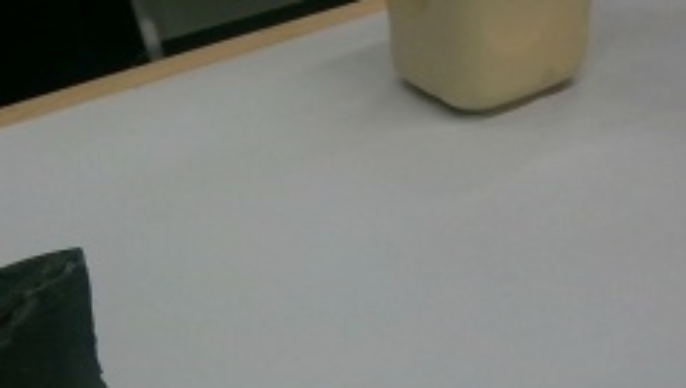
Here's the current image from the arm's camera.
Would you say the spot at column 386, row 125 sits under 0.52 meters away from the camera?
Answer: Yes.
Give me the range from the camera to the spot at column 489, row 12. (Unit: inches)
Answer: 11.1 inches.
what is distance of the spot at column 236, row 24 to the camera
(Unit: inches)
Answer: 69.1 inches.
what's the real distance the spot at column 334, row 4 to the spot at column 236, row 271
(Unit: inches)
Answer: 66.9 inches.
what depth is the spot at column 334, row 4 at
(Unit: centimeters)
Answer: 184.1 centimeters.
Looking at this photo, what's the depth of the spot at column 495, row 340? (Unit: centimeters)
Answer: 19.2 centimeters.
